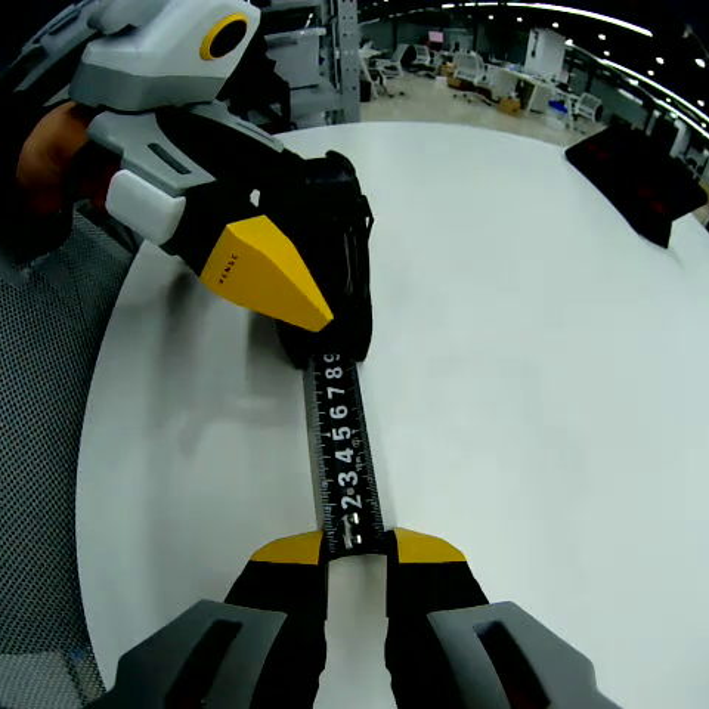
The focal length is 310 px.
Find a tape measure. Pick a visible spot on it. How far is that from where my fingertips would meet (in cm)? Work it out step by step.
Where the fingertips would meet: at (367, 517), depth ≈ 12.5 cm
Tape measure: at (352, 525), depth ≈ 10.7 cm
Ahead = object depth − fingertip depth = 10.7 − 12.5 = -1.8 cm
Right of the fingertips ≈ -0.6 cm
Down from the fingertips ≈ -0.6 cm
Distance = √(ahead² + right² + down²) = √((-1.8)² + (-0.6)² + (-0.6)²) = 2.0 cm
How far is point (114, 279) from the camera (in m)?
0.22
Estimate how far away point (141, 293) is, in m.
0.20
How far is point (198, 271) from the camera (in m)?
0.10
